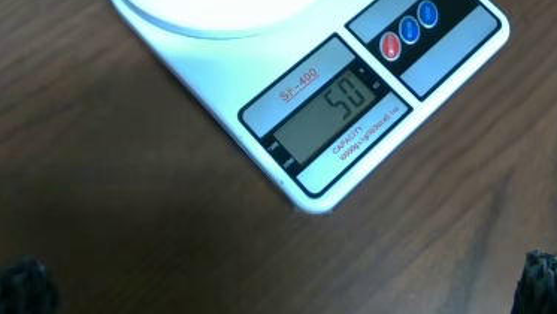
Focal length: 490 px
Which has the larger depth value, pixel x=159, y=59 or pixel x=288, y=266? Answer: Farther: pixel x=159, y=59
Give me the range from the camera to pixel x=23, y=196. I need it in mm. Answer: Depth: 241 mm.
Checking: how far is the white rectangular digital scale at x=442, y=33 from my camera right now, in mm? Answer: Close to 245 mm.
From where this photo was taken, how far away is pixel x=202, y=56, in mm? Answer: Around 239 mm.
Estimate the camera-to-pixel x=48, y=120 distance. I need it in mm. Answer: Depth: 254 mm.
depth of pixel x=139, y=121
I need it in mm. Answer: I'd estimate 252 mm.
